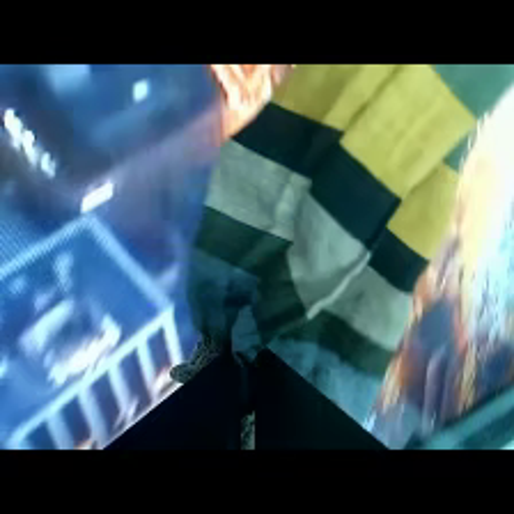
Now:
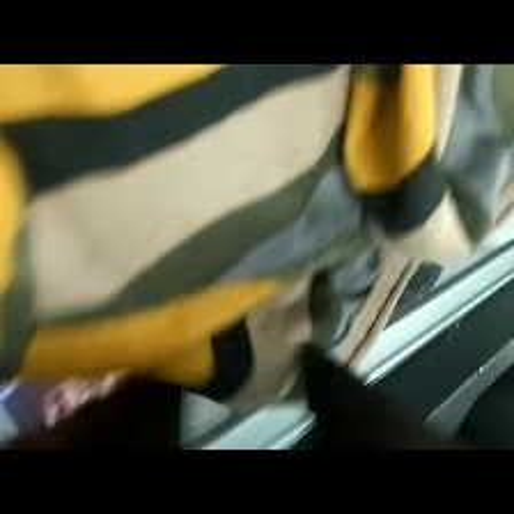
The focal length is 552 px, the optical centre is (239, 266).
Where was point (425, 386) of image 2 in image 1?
out of view
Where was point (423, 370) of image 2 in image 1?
out of view
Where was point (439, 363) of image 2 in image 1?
out of view
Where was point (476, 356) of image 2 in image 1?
out of view
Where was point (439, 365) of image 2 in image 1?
out of view
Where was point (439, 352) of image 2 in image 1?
out of view
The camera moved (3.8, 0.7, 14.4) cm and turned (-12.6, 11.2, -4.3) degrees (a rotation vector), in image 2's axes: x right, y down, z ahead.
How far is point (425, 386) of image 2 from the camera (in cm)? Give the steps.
Same point in image 1: out of view, so can't triangulate
Depth ≈ 31.1 cm
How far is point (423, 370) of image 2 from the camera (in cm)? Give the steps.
Same point in image 1: out of view, so can't triangulate
Depth ≈ 31.8 cm
